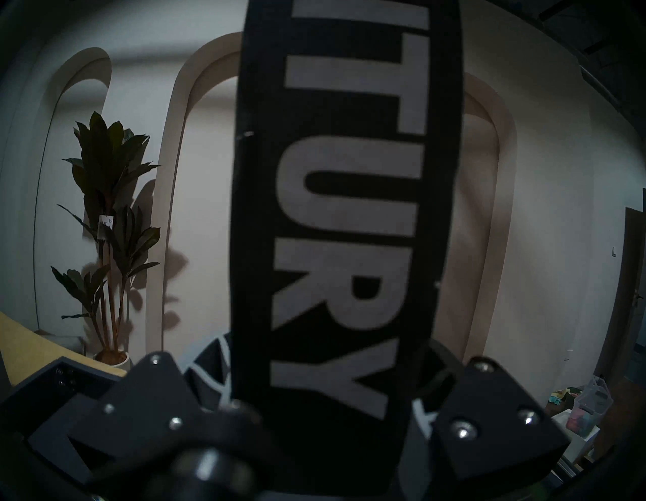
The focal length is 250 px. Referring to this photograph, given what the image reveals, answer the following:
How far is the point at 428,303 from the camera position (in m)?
0.062

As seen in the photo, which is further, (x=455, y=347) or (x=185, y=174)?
(x=455, y=347)

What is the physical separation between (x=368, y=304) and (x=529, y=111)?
6.758 feet

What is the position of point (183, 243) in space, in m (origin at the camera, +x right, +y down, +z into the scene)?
(-0.856, -0.050, 1.496)

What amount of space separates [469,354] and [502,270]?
2.012ft

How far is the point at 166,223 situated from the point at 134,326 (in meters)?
0.654

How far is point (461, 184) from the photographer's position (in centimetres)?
152.7

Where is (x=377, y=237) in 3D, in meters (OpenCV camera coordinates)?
(0.014, -0.003, 0.060)

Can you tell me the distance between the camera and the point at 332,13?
5.6 cm

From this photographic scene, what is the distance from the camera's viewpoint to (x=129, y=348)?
134.0 cm

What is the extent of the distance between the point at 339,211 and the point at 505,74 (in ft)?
6.741

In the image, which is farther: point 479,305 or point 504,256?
point 479,305

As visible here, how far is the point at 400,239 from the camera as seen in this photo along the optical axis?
0.060m

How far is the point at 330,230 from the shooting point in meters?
0.060

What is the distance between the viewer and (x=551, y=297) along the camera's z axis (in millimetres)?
1411

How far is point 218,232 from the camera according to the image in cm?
149.7

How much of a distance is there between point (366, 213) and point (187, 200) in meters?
1.668

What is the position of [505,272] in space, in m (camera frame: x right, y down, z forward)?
(1.129, 0.123, 1.380)

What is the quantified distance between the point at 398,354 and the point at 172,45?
1913 millimetres

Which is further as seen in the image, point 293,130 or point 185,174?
point 185,174

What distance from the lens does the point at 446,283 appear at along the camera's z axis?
1576 millimetres
